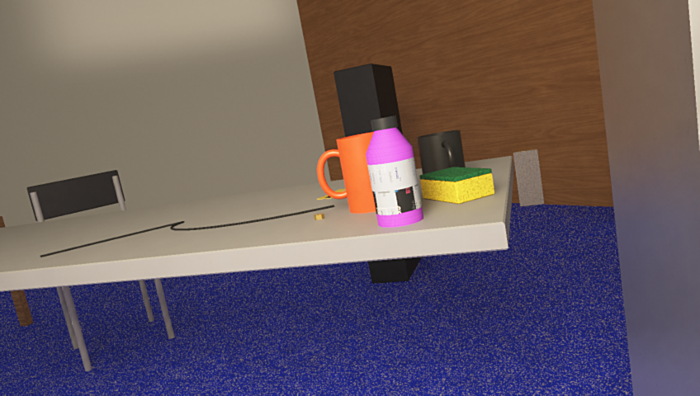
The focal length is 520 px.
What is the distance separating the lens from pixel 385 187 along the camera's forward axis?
0.590 meters

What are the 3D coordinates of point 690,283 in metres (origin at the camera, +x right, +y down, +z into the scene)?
(0.354, 0.089, 0.537)

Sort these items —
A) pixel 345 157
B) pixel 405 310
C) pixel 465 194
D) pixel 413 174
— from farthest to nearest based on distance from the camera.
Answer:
1. pixel 405 310
2. pixel 345 157
3. pixel 465 194
4. pixel 413 174

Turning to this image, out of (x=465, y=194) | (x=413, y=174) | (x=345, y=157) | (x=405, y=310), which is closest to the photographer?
(x=413, y=174)

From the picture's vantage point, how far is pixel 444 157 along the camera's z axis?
80.8 cm

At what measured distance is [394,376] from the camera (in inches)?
70.49

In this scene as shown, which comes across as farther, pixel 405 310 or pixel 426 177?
pixel 405 310

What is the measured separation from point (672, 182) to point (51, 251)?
0.928m

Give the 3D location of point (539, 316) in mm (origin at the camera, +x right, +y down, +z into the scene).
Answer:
(750, 469, 2046)

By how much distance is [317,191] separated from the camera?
1021 millimetres

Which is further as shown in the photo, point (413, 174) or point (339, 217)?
point (339, 217)

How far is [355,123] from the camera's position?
264.3cm

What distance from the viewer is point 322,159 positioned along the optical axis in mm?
735

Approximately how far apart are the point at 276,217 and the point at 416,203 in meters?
0.277

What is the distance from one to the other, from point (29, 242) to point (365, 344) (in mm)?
1350

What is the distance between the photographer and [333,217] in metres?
0.725

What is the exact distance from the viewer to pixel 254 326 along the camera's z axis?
2.499 metres

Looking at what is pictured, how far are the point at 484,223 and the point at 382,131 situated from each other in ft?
0.510

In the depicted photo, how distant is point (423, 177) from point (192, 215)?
502 millimetres

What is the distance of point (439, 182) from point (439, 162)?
132 millimetres

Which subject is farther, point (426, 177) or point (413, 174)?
point (426, 177)

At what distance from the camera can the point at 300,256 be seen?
610mm

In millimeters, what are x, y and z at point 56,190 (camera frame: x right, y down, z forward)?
(-1465, -35, 2582)
